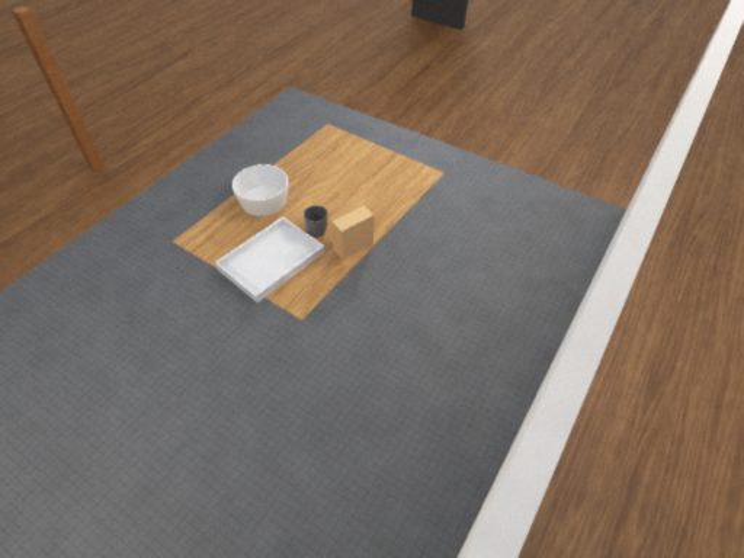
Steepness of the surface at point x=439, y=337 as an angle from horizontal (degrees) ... 0°
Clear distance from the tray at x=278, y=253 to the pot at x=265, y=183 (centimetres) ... 3.9 cm
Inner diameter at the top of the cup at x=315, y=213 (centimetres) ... 5.1 cm
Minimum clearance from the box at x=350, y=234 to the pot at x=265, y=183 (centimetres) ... 17.6 cm
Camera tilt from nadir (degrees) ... 40°
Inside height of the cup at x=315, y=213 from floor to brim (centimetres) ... 5.3 cm
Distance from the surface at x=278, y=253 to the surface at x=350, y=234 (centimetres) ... 17.3 cm
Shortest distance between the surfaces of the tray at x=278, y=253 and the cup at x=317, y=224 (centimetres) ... 1.0 cm
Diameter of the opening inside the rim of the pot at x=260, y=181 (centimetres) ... 12.6 cm
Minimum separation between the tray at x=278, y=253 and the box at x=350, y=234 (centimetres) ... 2.1 cm
